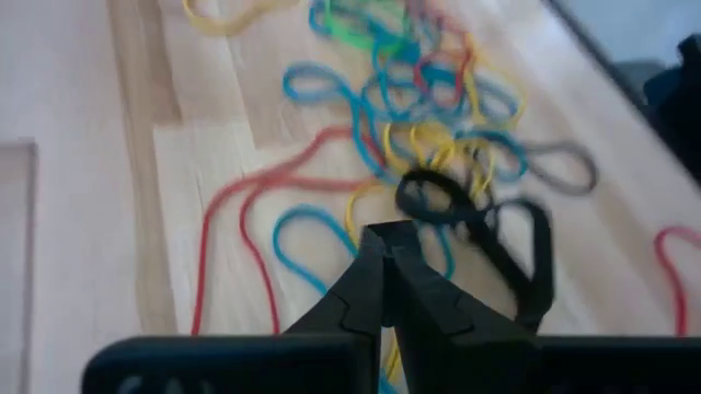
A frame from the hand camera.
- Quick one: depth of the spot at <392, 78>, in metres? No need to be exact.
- Around 0.22 m
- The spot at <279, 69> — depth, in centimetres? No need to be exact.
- Around 20 cm
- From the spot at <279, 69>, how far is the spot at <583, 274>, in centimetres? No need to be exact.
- Around 20 cm
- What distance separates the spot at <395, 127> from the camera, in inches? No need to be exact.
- Around 8 in
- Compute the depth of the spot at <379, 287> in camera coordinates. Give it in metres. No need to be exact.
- Around 0.08 m
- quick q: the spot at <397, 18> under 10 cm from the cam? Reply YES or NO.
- NO
